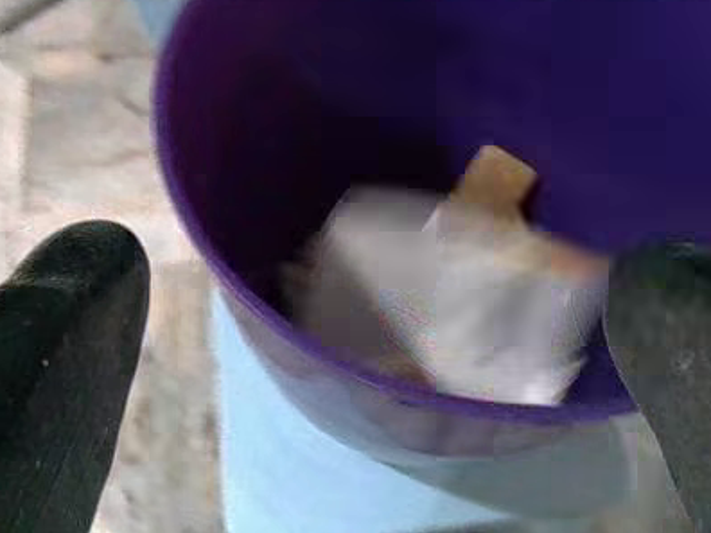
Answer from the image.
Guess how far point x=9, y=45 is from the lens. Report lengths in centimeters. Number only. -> 102.2
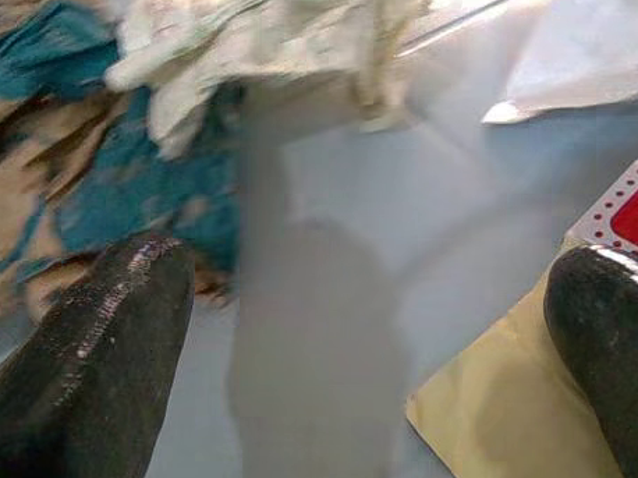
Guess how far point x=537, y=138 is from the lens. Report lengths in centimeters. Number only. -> 14.5
